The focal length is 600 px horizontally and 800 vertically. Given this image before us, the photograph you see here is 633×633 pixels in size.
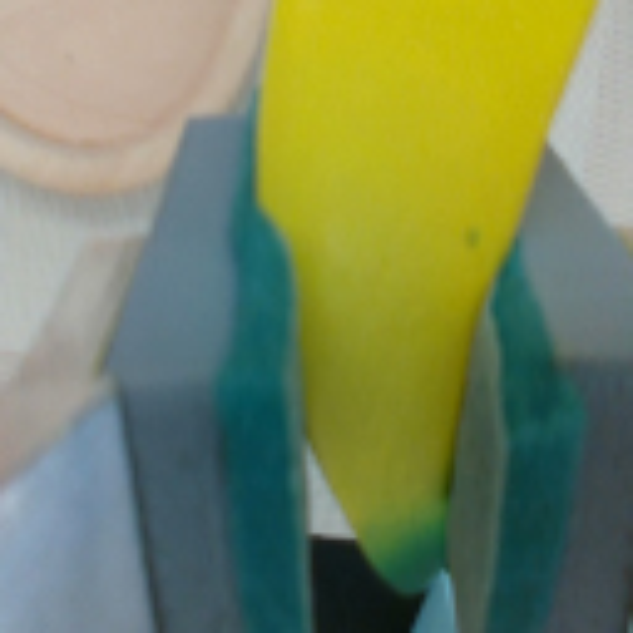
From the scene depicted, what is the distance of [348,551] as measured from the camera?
9.90 inches

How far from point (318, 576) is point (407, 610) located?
40 millimetres

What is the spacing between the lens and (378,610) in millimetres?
256

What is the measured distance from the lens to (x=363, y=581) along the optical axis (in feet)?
0.83

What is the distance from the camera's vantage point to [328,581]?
0.25m

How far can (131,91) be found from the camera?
19.9 cm

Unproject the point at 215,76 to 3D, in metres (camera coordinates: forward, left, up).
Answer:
(0.196, 0.033, 0.060)

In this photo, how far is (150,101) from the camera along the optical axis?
199 millimetres

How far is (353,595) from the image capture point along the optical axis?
254 mm

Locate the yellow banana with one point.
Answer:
[407,249]

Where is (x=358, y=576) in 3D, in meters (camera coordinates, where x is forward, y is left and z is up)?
(0.253, -0.018, -0.079)

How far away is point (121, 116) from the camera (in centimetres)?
19.9
